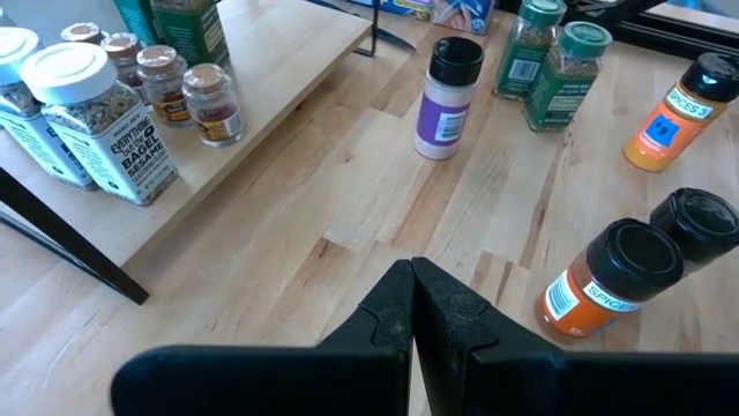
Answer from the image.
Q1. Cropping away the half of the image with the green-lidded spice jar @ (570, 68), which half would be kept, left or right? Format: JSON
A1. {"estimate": "left"}

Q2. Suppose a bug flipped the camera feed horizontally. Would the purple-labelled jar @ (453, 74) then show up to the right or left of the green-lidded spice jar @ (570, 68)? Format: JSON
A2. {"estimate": "right"}

